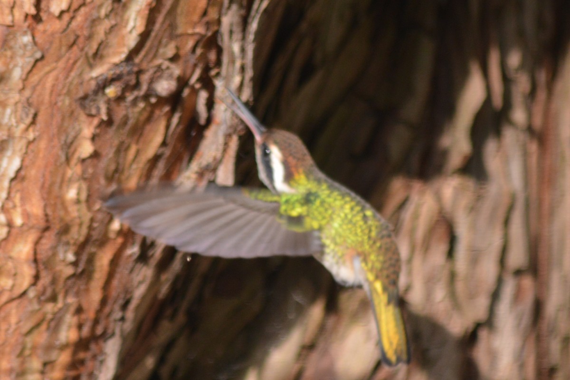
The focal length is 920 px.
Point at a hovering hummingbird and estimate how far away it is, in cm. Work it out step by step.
Pixel: (282, 224)
Edges: (114, 197), (399, 270)
Size in the image = √((399 − 114)² + (270 − 197)²) = 294 px
True size ≈ 6.8 cm
Distance = focal length × true size / size in the image = 920 × 6.8 / 294 = 21.3 cm
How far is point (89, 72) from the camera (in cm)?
19.2
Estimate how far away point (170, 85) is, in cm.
19.4
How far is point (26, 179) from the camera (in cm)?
19.5
